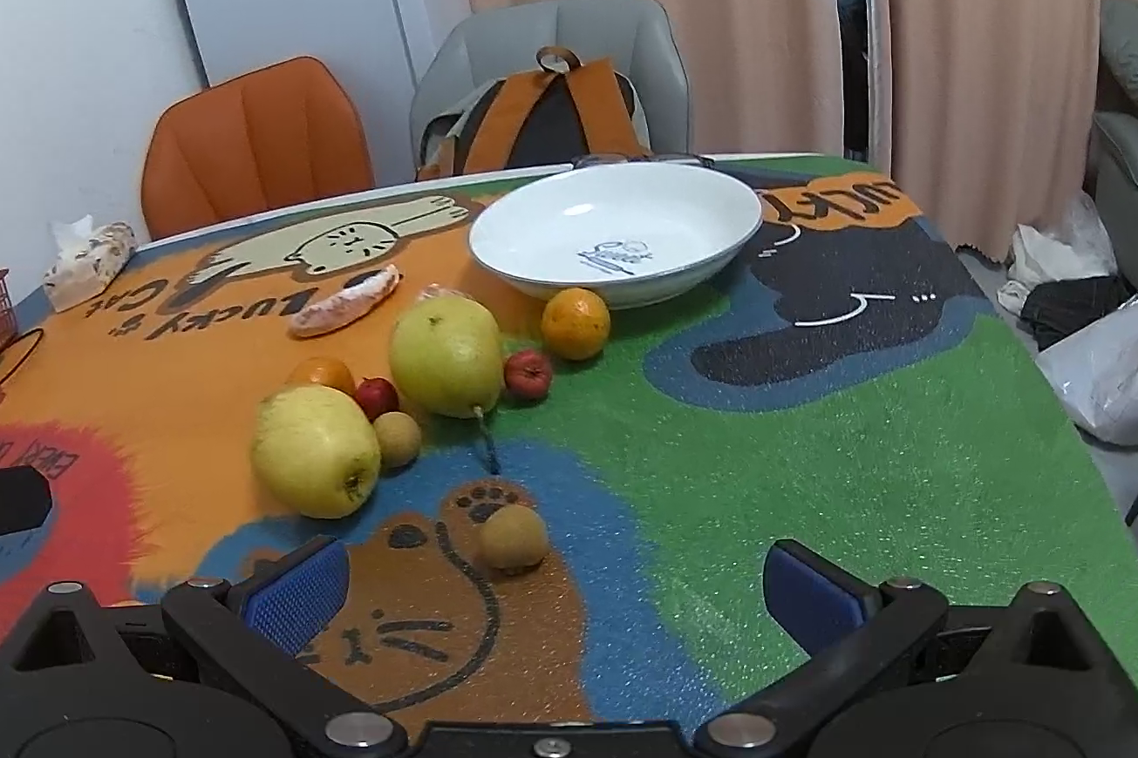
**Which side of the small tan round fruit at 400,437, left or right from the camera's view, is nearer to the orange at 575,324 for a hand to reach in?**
Right

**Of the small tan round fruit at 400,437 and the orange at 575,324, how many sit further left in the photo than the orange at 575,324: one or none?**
One

